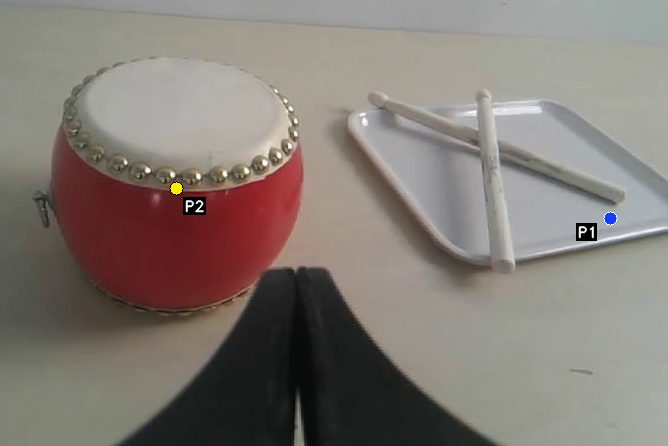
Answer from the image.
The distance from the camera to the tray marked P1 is 0.46m.
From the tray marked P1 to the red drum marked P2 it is 0.36m.
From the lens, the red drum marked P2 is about 0.27m away.
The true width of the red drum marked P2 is 0.13m.
